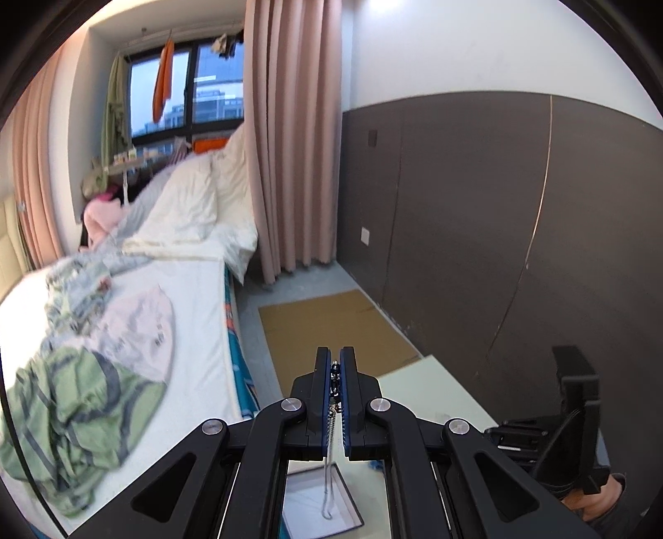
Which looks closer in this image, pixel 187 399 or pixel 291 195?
pixel 187 399

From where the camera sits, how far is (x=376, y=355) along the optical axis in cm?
120.4

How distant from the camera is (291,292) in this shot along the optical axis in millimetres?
1678

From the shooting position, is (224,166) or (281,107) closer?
(281,107)

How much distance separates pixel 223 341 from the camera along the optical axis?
2.035ft

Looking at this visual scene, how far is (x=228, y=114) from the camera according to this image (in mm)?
1964

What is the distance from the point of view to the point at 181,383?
1.561 ft

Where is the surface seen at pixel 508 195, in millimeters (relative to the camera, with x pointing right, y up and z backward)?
(558, 297, -633)

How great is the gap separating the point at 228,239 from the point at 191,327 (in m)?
0.70

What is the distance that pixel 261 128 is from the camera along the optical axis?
123.0 centimetres

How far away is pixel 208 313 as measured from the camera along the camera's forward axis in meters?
0.71

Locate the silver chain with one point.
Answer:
(330, 452)

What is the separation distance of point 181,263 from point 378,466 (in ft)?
3.55

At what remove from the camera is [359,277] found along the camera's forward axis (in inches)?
68.47

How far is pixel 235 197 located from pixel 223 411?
143.5cm

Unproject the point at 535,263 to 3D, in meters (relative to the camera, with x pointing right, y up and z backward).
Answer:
(0.612, 0.075, -0.588)

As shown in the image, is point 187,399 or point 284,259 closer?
point 187,399

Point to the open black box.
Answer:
(356, 515)

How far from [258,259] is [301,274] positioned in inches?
14.16
